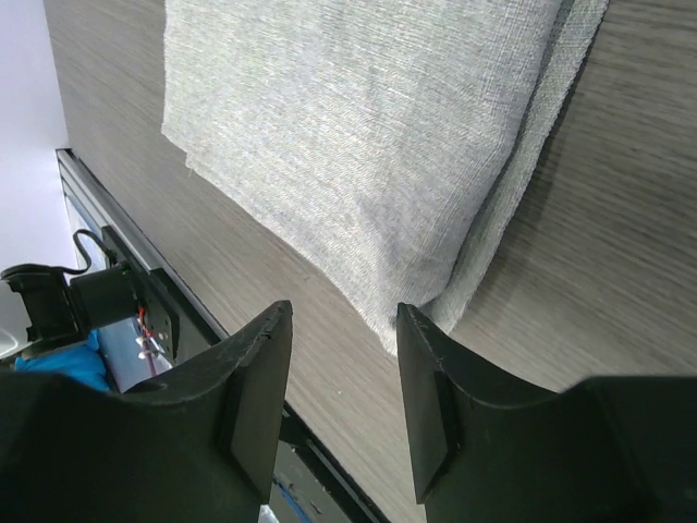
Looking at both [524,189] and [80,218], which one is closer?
[524,189]

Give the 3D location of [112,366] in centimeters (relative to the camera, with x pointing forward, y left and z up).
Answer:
(77.6, 43.5, -19.4)

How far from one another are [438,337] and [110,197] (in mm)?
540

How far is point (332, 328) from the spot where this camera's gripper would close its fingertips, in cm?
10.2

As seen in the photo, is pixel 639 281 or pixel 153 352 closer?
pixel 639 281

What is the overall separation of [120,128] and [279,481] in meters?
0.366

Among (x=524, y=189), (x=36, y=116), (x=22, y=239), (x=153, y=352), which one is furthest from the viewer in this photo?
(x=22, y=239)

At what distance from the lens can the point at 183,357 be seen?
1.475ft

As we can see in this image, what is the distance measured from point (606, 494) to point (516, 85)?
129 mm

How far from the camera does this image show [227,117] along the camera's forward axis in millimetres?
269

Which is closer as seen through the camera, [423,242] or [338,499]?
[423,242]

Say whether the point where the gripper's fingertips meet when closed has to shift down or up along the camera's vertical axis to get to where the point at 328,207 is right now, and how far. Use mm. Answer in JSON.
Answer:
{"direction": "up", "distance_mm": 45}

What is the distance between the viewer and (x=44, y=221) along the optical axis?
2.280 ft

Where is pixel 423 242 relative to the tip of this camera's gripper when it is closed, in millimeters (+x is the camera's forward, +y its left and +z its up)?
(30, -33, 26)

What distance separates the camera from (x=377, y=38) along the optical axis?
0.547 ft

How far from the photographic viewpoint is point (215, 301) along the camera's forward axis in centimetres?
36.5

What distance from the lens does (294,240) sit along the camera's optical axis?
0.247m

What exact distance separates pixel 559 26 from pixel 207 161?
244mm

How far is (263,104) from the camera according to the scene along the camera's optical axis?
9.32 inches

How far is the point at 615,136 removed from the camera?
12.1cm

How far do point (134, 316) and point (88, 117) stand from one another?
9.31 inches

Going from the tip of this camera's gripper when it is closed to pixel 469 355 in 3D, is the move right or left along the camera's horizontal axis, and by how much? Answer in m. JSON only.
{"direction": "right", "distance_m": 0.030}

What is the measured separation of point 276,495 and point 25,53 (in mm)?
628

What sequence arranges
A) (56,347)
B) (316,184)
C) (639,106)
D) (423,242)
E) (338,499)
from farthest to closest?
1. (56,347)
2. (338,499)
3. (316,184)
4. (423,242)
5. (639,106)

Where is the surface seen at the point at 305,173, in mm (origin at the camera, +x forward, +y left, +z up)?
(225, 24, 46)

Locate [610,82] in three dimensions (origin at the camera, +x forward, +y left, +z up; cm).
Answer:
(11.8, -7.3, 5.0)

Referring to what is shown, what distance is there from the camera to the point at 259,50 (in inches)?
8.89
